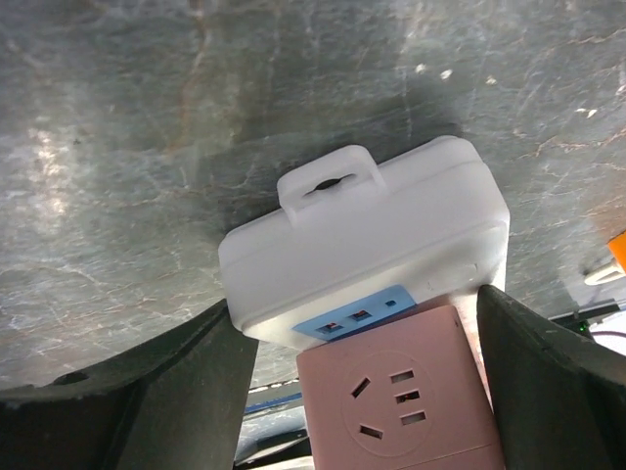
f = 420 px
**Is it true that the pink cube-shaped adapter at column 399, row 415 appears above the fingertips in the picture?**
Nope

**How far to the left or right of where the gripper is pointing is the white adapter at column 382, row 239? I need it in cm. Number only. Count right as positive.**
0.4

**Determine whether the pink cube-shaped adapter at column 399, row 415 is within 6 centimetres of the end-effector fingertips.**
Yep

